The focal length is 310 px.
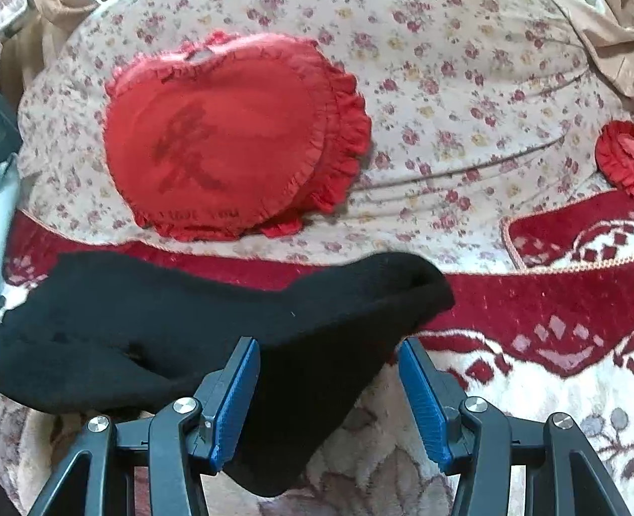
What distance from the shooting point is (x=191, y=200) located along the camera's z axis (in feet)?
1.33

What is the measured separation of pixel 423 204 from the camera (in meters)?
0.47

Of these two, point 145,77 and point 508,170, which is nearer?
point 145,77

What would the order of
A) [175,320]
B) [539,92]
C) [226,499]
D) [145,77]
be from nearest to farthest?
[226,499], [175,320], [145,77], [539,92]

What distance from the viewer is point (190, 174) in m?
0.39

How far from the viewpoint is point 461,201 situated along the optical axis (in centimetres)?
46.1

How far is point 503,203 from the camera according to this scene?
0.45 metres

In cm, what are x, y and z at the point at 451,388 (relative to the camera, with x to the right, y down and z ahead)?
(4.1, 4.0, 8.2)

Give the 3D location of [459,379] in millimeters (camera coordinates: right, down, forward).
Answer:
(116, 99, 220)

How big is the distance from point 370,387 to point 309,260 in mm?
201

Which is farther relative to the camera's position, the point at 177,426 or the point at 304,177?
the point at 304,177

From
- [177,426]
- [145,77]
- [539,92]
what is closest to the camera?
[177,426]

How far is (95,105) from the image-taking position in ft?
1.67

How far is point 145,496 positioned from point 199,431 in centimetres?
17.9

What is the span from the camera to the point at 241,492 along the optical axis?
0.16m

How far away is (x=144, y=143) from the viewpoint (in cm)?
37.3

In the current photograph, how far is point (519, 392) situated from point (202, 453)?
9.85 inches

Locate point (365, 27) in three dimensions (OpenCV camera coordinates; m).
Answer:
(0.080, -0.395, 0.420)

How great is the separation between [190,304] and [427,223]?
377mm

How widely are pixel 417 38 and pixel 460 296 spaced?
0.44 metres

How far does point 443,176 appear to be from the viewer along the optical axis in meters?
0.45

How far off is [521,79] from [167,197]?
658 millimetres

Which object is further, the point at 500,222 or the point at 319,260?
the point at 500,222
